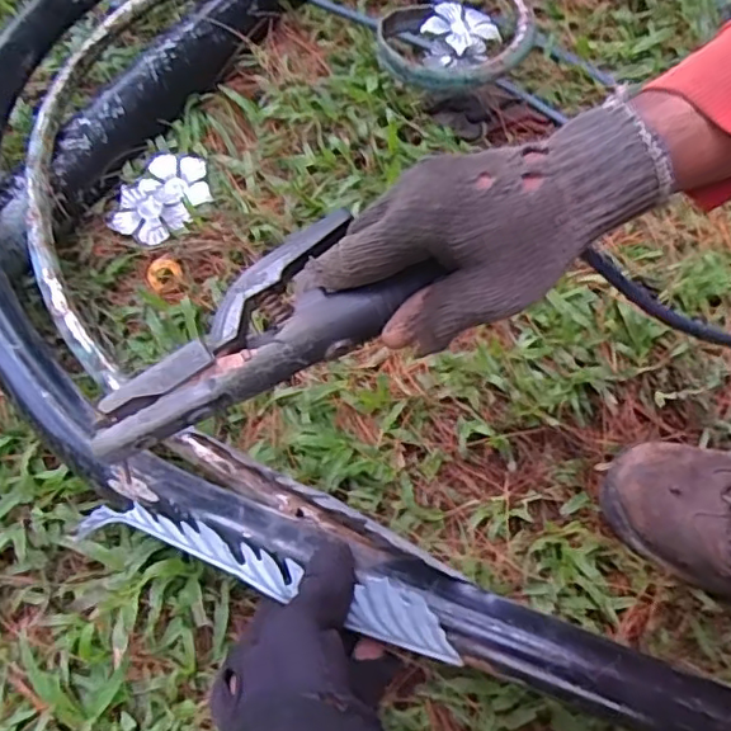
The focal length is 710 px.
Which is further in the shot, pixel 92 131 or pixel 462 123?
pixel 462 123

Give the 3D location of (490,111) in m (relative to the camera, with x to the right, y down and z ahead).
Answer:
(0.147, -0.300, 0.833)

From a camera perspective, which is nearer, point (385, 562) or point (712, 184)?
point (712, 184)

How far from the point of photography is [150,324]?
655 millimetres

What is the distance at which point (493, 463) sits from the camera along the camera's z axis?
23.61 inches

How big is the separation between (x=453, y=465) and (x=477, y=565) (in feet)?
0.290

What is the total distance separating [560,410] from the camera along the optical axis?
61.9 centimetres

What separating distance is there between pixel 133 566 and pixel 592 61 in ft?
2.657

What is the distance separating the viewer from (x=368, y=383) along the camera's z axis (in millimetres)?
620

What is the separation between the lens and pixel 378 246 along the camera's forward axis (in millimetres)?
364

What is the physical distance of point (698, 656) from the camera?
523 mm

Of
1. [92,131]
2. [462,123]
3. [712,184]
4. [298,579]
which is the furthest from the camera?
[462,123]

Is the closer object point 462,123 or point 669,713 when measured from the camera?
point 669,713

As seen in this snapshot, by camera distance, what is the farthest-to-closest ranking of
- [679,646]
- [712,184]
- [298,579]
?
[679,646] > [298,579] > [712,184]

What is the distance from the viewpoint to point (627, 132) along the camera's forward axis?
0.340 m

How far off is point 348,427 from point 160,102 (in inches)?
17.59

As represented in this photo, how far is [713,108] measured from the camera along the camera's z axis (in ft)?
1.089

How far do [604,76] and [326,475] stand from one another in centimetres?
65.2

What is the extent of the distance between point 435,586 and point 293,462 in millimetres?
197

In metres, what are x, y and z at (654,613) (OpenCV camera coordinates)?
(0.215, 0.185, 0.526)

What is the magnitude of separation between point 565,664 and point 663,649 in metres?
0.160

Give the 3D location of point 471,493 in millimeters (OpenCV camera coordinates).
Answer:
(88, 106, 588)

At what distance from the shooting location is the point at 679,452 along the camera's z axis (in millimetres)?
562
